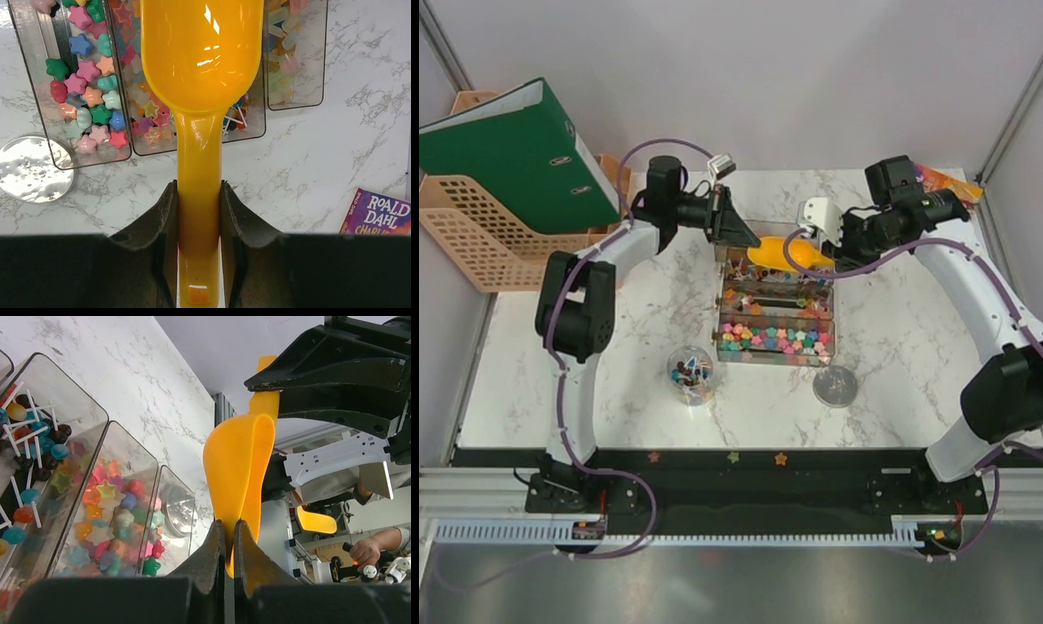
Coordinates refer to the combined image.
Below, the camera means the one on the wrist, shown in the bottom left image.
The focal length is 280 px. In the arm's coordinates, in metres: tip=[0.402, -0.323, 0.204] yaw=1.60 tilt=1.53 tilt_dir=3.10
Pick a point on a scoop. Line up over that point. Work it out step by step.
Scoop: at (241, 460)
Going straight down, the gripper lands at: (32, 577)
Offset right in the image ≈ -0.005 m, after correcting for the viewing angle (in raw pixels, the point is right of the landing spot)
Offset up in the image ≈ 0.036 m
Image right, in the arm's axes = (cos(yaw), sin(yaw)) = (cos(1.60), sin(1.60)) = (-0.029, 1.000)
Image up, in the arm's axes = (-sin(yaw), cos(yaw)) = (-1.000, -0.029)
Move = offset right * image right + offset up * image up = -0.005 * (-0.029, 1.000) + 0.036 * (-1.000, -0.029) = (-0.036, -0.006) m
Goal = tip + move = (0.402, -0.323) + (-0.036, -0.006) = (0.366, -0.329) m
Distance to move = sqrt((-0.036)^2 + (-0.006)^2) = 0.036 m
Already lined up (within 0.02 m)? 0.036 >= 0.02, so no
